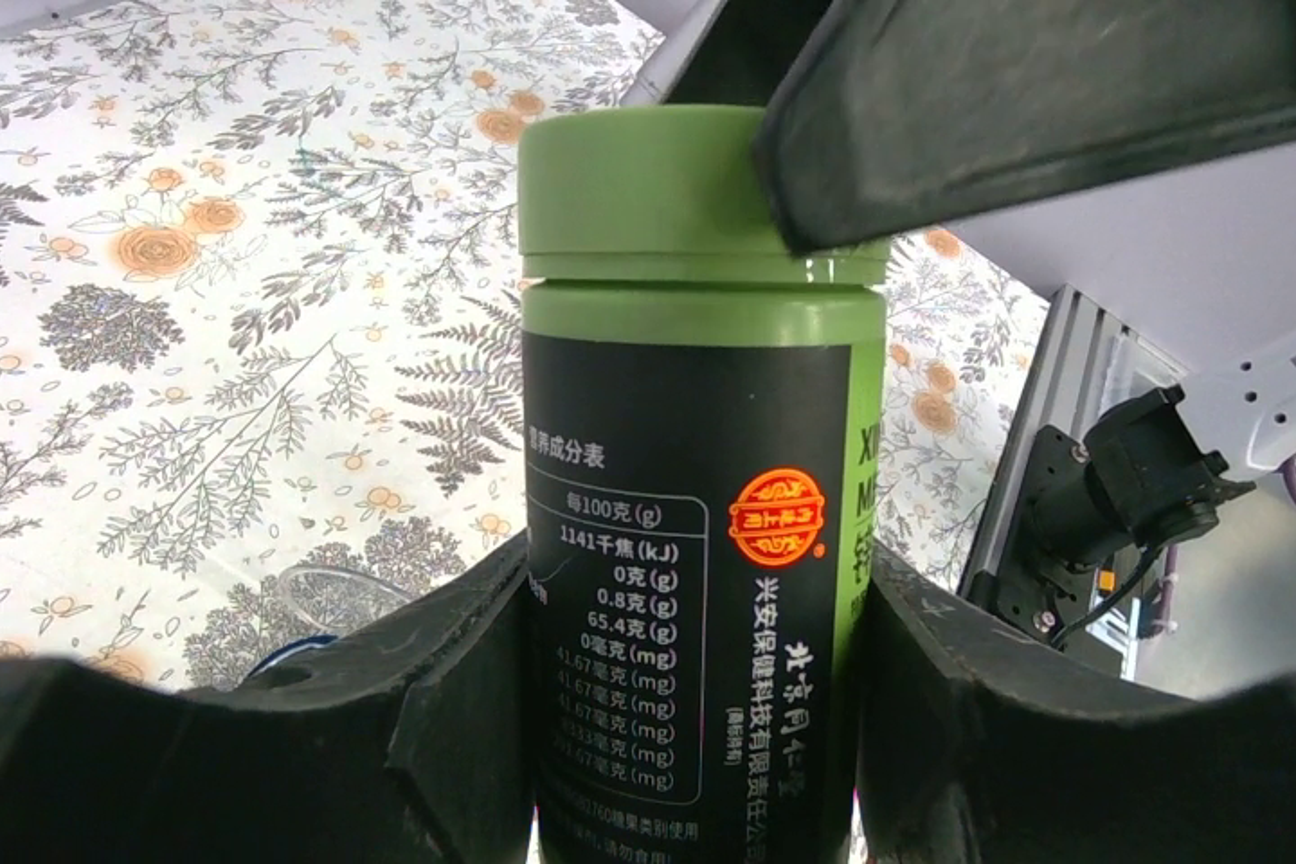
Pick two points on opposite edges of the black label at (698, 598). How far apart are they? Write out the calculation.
Real span: about 3.9 cm
Opposite edges: (536, 598), (836, 599)
Span in the image = sqrt((836 - 536)^2 + (599 - 598)^2) = 300 px
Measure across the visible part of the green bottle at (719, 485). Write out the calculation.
Real span: about 4.4 cm
Opposite edges: (528, 485), (873, 485)
Span in the image = 873 - 528 = 345 px
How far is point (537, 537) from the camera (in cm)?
10.3
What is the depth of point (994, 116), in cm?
7.1
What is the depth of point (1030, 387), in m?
0.675
